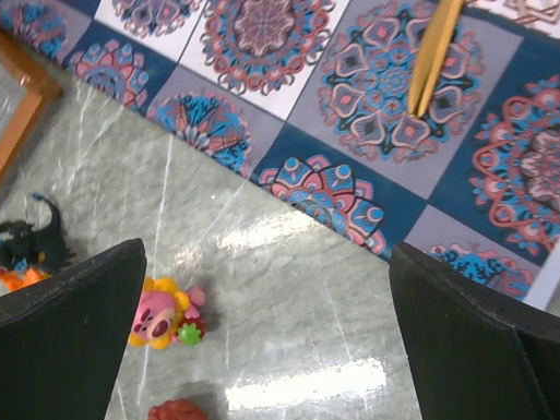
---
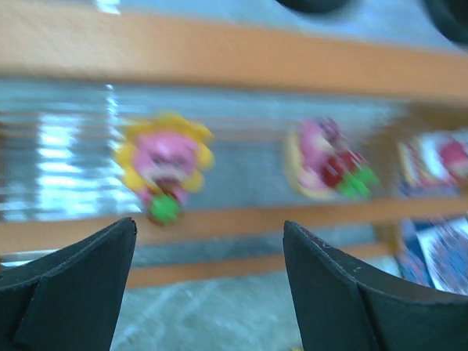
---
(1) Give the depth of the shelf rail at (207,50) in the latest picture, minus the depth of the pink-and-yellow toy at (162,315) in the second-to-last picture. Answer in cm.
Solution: -20.9 centimetres
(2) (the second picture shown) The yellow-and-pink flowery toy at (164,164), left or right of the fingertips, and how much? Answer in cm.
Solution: left 2.6 centimetres
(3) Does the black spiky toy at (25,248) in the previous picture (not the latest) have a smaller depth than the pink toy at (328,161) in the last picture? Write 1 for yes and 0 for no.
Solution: 0
